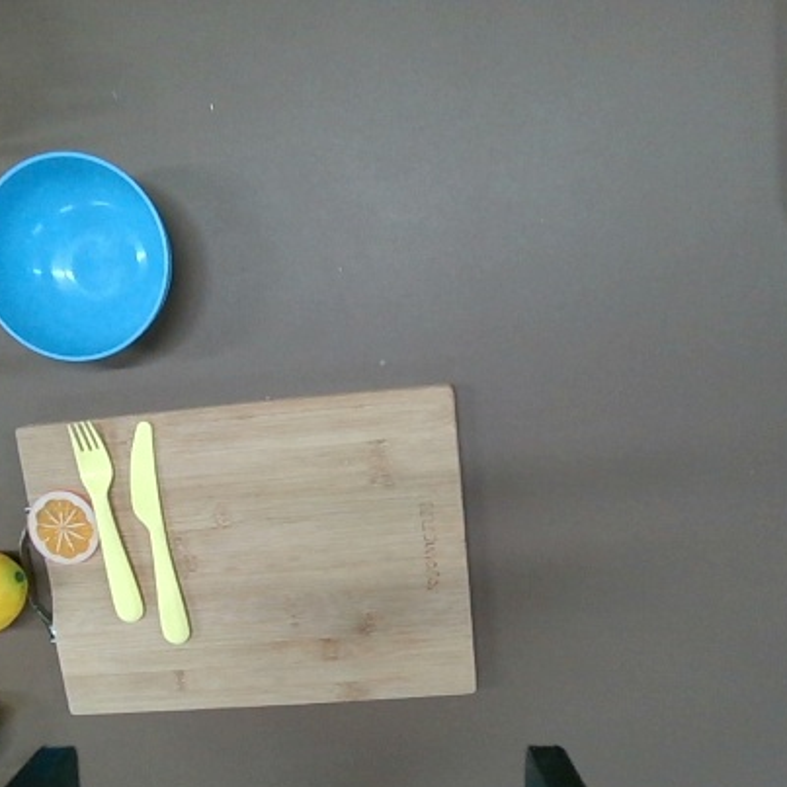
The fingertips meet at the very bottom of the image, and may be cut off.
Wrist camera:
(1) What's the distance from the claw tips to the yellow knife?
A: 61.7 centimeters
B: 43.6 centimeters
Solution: B
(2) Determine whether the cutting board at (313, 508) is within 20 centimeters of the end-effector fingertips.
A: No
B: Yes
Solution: A
